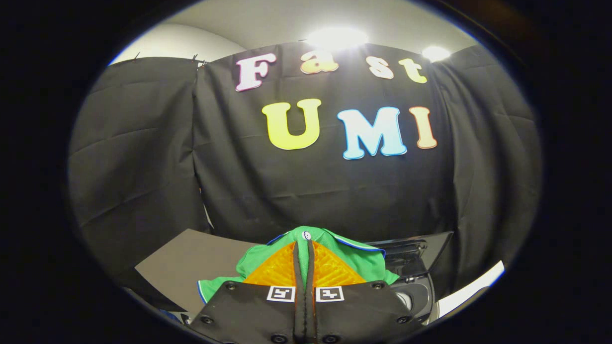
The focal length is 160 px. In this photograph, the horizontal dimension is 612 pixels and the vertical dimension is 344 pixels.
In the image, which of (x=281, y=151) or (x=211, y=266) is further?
(x=281, y=151)

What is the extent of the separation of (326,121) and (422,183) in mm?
738

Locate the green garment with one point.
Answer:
(367, 263)

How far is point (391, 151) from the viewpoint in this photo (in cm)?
83.0

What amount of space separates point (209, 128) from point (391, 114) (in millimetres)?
1073

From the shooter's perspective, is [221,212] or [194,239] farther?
[221,212]

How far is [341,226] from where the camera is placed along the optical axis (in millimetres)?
916

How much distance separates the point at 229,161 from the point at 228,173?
3.32 inches

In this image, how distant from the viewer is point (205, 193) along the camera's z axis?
85.4cm

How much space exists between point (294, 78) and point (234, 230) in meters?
1.18

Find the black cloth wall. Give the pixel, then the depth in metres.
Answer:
(332, 191), 0.902 metres

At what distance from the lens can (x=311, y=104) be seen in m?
0.87

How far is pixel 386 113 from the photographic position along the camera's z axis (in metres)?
0.80

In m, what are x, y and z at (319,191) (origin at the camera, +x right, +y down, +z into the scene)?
(0.076, 0.123, 0.910)

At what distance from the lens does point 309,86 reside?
0.85m

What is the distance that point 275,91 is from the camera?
0.87 metres

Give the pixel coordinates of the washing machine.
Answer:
(417, 281)

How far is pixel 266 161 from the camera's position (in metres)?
0.91

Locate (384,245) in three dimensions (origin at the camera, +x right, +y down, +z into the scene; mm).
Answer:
(185, 198, 315)

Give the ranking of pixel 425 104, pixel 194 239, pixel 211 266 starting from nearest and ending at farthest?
pixel 211 266
pixel 194 239
pixel 425 104
